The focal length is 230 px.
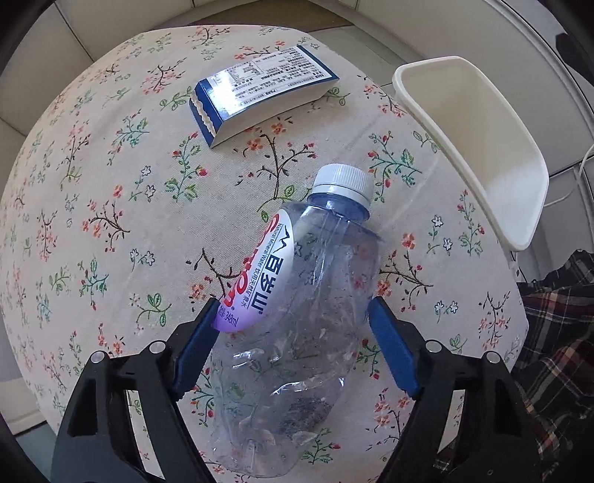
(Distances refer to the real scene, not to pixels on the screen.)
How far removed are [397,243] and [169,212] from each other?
149mm

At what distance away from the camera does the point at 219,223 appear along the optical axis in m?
0.133

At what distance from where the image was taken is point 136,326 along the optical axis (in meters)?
0.121

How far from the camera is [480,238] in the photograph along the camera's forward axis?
139mm

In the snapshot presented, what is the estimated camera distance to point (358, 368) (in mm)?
126

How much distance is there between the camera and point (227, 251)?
0.131m

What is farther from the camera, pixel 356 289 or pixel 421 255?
pixel 421 255

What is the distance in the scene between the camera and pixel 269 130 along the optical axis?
0.144m

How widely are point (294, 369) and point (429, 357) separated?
0.062 metres

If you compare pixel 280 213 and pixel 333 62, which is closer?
pixel 280 213

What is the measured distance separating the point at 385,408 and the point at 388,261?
0.346 ft

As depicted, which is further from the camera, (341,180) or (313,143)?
(313,143)

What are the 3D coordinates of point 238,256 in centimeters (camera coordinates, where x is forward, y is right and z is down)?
(13.2, -3.4, 0.8)

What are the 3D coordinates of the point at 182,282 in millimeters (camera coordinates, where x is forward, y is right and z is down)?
(127, -70, 24)

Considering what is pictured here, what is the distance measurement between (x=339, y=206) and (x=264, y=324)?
61 millimetres

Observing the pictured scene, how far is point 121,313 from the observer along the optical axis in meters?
0.121

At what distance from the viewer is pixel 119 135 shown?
0.139 meters

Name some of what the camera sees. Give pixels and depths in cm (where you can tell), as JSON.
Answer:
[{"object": "plaid cloth", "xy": [556, 334]}, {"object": "floral tablecloth", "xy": [92, 208]}, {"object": "crushed clear plastic bottle", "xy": [304, 319]}, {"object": "white bin", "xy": [483, 155], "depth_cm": 27.5}]
